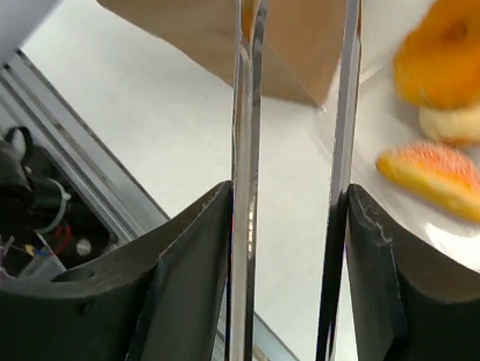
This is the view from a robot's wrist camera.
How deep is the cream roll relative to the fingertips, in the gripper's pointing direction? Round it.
Approx. 0.18 m.
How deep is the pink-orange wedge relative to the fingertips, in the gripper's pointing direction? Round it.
Approx. 0.14 m.
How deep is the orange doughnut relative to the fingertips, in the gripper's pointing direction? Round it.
Approx. 0.24 m.
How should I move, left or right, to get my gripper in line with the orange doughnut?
Right for the orange doughnut.
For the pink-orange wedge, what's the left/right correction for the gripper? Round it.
0.12 m right.
